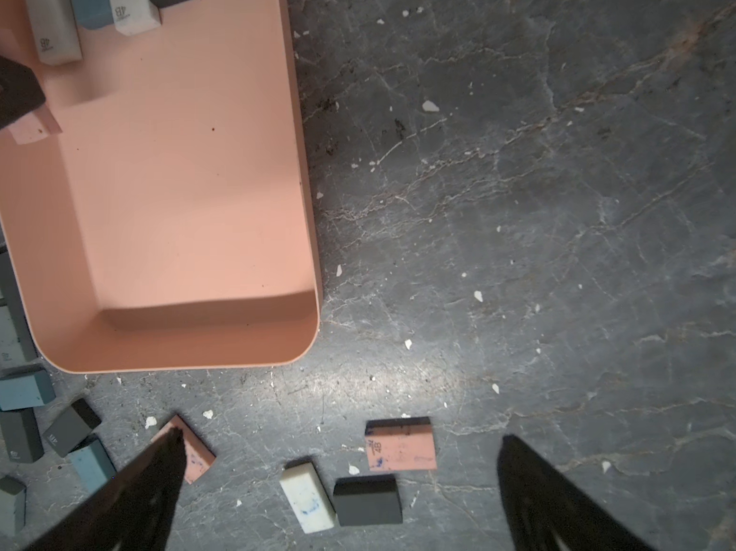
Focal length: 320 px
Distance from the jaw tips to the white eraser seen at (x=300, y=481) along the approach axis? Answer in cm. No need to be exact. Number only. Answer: 8
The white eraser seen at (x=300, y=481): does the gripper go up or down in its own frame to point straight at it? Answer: down
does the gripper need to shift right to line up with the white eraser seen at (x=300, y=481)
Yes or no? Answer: no
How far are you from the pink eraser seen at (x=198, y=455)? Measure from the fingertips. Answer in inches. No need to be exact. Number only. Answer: 8
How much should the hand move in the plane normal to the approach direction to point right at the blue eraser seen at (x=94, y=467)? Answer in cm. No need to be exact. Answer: left by 20, then down by 16
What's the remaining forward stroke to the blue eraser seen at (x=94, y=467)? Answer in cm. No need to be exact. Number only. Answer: 10
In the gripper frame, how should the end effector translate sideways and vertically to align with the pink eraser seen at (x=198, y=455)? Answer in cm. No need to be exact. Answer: left by 11, then down by 13
